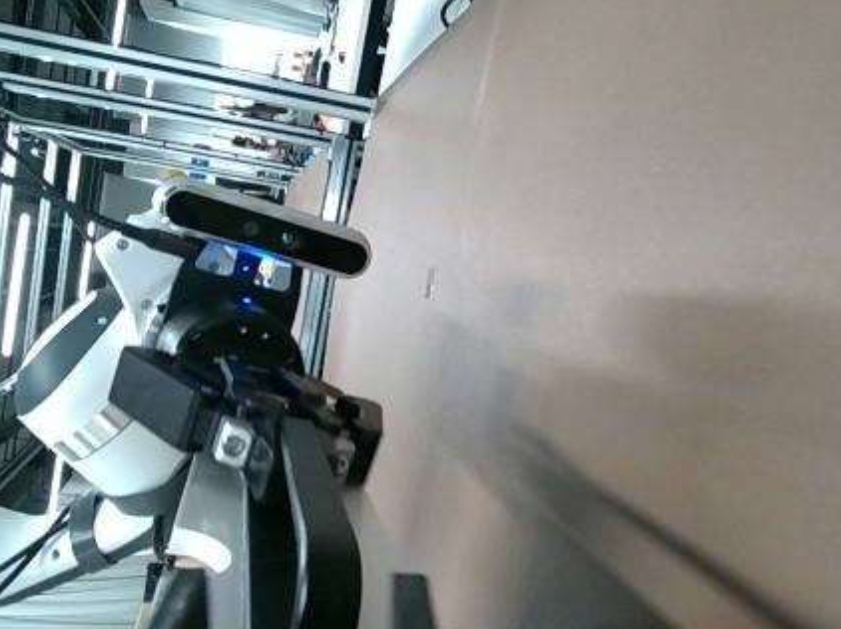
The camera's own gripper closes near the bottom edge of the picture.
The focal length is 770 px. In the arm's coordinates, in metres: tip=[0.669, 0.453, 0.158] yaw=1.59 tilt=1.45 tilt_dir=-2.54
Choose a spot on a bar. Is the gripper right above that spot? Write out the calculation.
Bar: pixel (307, 550)
Going straight down, the gripper lands at: (312, 617)
Offset right in the picture ≈ 0.006 m
Offset up in the picture ≈ 0.012 m
Picture right, in the arm's axes = (cos(yaw), sin(yaw)) = (cos(1.59), sin(1.59)) = (-0.019, 1.000)
Picture up, in the arm's axes = (-sin(yaw), cos(yaw)) = (-1.000, -0.019)
Move = offset right × picture right + offset up × picture up = 0.006 × (-0.019, 1.000) + 0.012 × (-1.000, -0.019) = (-0.012, 0.006) m
Target = tip + move = (0.669, 0.453) + (-0.012, 0.006) = (0.657, 0.459) m
Distance to move = √((-0.012)² + 0.006²) = 0.013 m
Lined up (within 0.02 m)? 0.013 < 0.02, so yes
